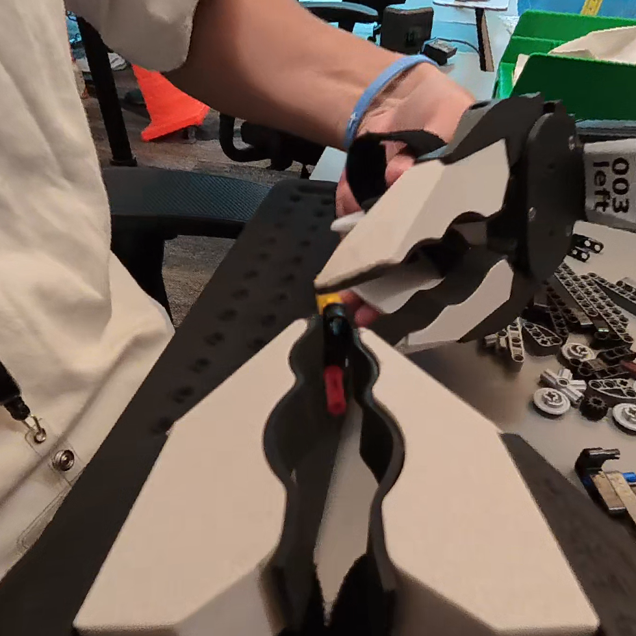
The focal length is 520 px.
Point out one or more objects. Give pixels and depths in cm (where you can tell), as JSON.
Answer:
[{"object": "bare forearm", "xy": [292, 55], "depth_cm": 37.3}, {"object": "orange cone", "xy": [167, 102]}]

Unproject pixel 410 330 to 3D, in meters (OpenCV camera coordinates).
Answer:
(0.035, 0.007, 0.194)

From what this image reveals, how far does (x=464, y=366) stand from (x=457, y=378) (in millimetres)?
11

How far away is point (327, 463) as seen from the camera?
0.223 meters

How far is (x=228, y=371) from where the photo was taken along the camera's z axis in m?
0.256

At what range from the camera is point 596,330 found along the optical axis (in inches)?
12.45

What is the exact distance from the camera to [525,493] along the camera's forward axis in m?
0.078

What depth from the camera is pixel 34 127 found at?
253mm

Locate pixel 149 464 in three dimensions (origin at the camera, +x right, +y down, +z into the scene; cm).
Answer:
(-2.8, 2.6, 8.7)

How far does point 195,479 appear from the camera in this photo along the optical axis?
8.4 cm

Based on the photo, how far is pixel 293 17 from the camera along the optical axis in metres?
0.381

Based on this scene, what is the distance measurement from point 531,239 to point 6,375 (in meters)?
0.227

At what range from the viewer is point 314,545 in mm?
193
